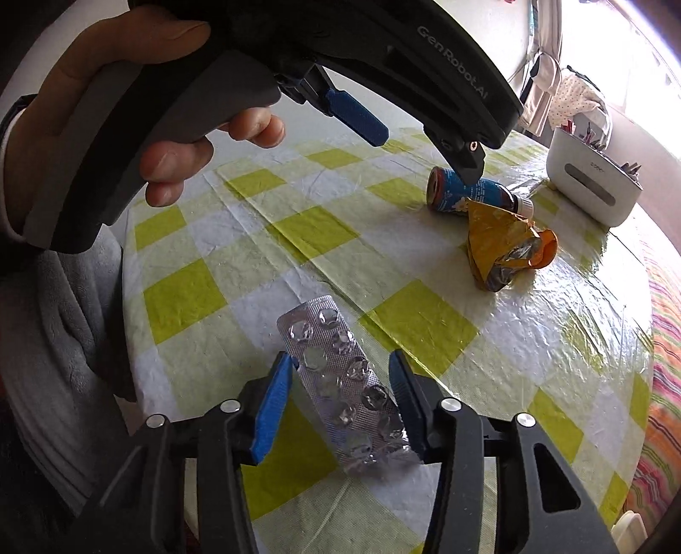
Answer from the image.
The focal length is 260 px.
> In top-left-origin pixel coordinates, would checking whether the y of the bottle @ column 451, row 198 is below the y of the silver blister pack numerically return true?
yes
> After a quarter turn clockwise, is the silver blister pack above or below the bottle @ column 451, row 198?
above
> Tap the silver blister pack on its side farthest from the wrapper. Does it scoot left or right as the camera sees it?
right
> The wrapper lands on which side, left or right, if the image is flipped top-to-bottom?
right
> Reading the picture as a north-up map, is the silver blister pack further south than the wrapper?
yes
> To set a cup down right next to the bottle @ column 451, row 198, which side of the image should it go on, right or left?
right
